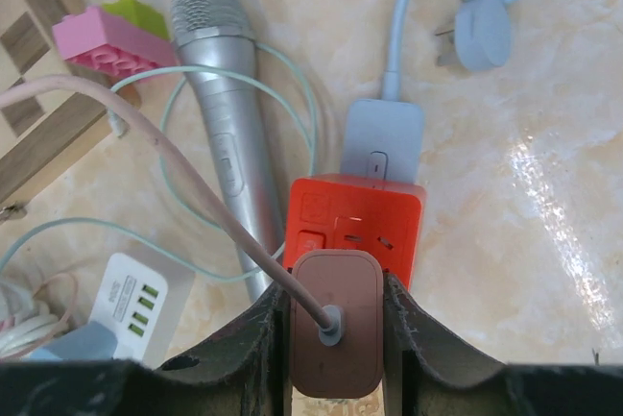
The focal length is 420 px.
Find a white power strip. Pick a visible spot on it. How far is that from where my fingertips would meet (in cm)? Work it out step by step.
Where the fingertips would meet: at (340, 280), depth: about 14.9 cm
White power strip: at (146, 284), depth: about 27.8 cm
Forward = object depth - fingertip depth = 27.8 - 14.9 = 12.9 cm
Right of the fingertips: about -13.4 cm
Down from the fingertips: about 2.1 cm
Straight-line distance = sqrt(forward^2 + right^2 + down^2) = sqrt(12.9^2 + (-13.4)^2 + 2.1^2) = 18.7 cm
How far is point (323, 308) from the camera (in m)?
0.114
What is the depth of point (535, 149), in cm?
24.6
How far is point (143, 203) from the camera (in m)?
0.305
